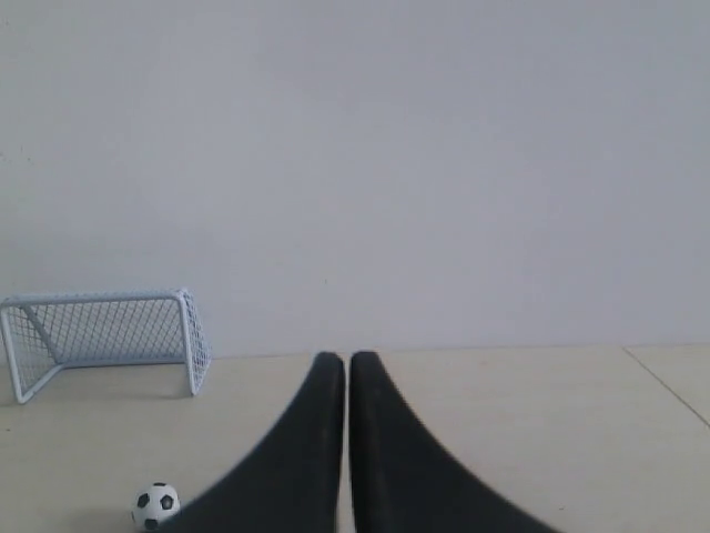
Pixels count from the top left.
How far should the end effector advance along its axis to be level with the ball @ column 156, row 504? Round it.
0.23 meters

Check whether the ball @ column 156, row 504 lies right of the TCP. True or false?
false

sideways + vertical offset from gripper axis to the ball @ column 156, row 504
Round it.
0.15 meters to the left / 0.26 meters down

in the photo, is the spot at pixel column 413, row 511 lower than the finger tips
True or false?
true

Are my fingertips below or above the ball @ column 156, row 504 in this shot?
above

